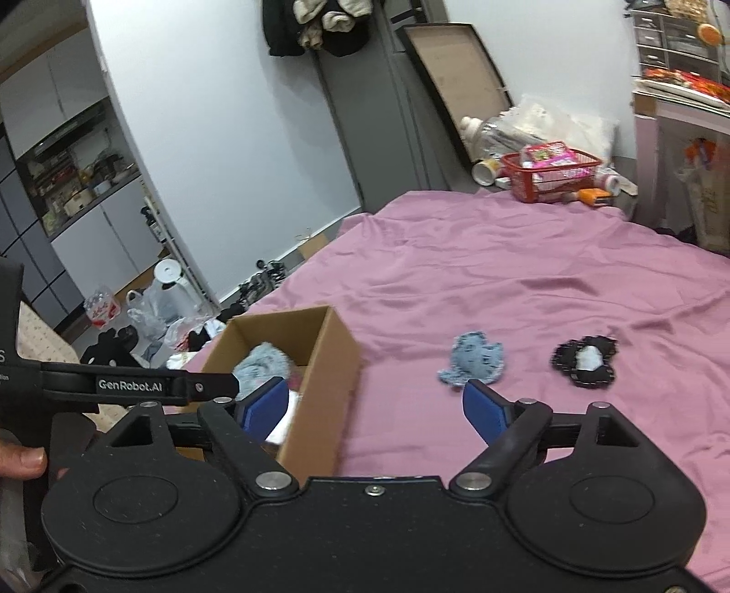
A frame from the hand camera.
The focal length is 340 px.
(1) In terms of depth, which comes first from the camera: the spot at (192, 46) or the spot at (414, 43)?
[a] the spot at (414, 43)
[b] the spot at (192, 46)
Solution: [a] the spot at (414, 43)
(2) In terms of depth, which comes first from the camera: the spot at (361, 50) or the spot at (532, 409)?
[a] the spot at (532, 409)
[b] the spot at (361, 50)
Solution: [a] the spot at (532, 409)
(3) In terms of depth, which comes first from the camera: the spot at (297, 27) or the spot at (137, 325)?
[a] the spot at (137, 325)
[b] the spot at (297, 27)
Solution: [b] the spot at (297, 27)
(4) what is distance of the spot at (124, 295) to the camera
[a] 1.051 m
[b] 4.032 m
[c] 2.058 m
[d] 0.537 m
Solution: [c] 2.058 m
